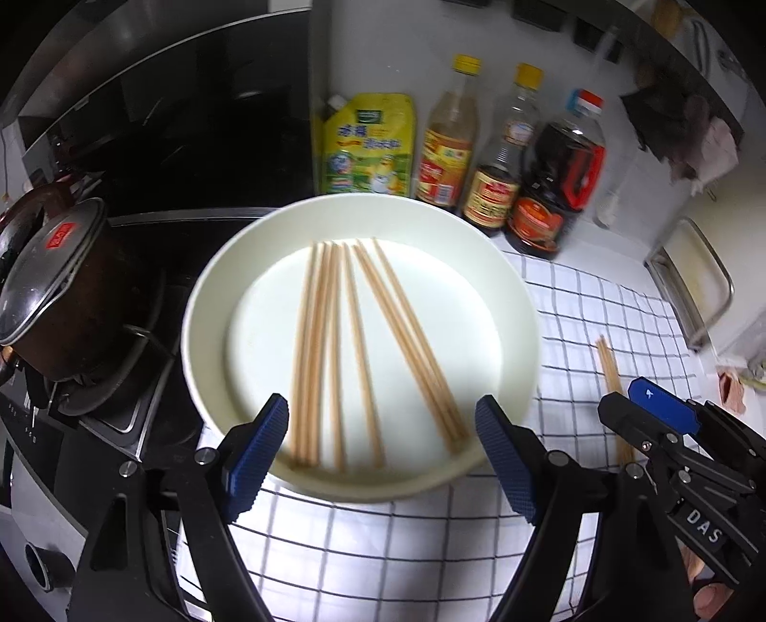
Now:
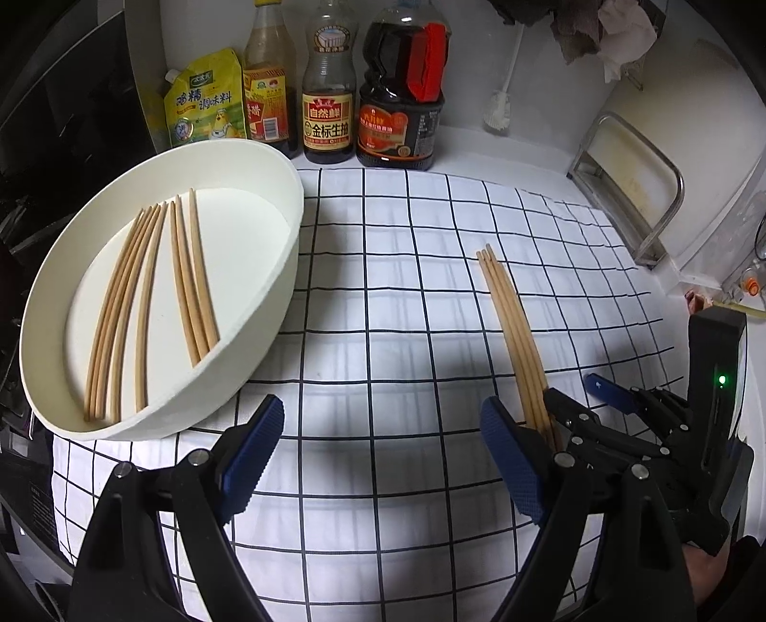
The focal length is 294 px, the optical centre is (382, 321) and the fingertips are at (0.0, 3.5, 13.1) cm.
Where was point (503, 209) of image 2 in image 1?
[611, 304]
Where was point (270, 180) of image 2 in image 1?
[474, 261]
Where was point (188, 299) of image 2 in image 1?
[414, 352]
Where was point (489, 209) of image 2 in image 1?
[602, 304]
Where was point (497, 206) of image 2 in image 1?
[607, 302]
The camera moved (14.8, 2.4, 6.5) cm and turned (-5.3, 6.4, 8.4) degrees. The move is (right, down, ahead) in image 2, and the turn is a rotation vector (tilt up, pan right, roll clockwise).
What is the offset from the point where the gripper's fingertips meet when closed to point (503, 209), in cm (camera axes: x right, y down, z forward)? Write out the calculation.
Same point in image 1: (611, 304)
Lens distortion: too large to triangulate
Depth ≈ 29.5 cm
Right of the camera ≈ 13.8 cm
Down from the camera ≈ -12.6 cm
Offset = (right, down, depth) - fingertips = (13.8, -12.6, 29.5) - (0.0, 3.5, 13.1) = (13.8, -16.1, 16.4) cm
Between the fingers? no
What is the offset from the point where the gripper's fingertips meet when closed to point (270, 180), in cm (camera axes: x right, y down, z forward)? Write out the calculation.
Same point in image 1: (474, 261)
Lens distortion: too large to triangulate
Depth ≈ 22.3 cm
Right of the camera ≈ -9.8 cm
Down from the camera ≈ -12.3 cm
Offset = (right, down, depth) - fingertips = (-9.8, -12.3, 22.3) - (0.0, 3.5, 13.1) = (-9.8, -15.8, 9.2) cm
Between the fingers? no
